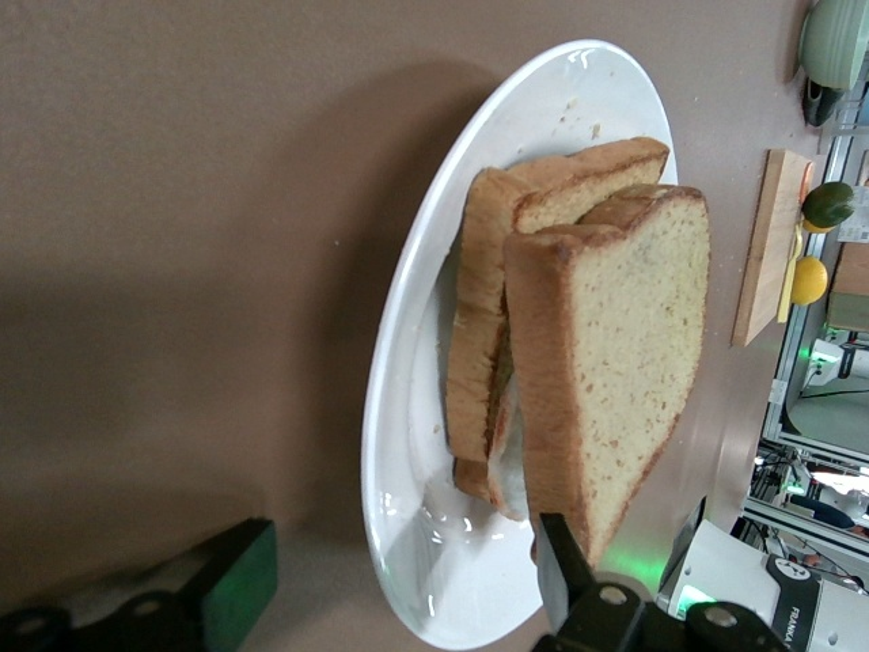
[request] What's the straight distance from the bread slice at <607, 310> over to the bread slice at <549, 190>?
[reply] ~4.0 cm
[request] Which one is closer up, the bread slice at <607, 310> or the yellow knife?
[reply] It's the bread slice.
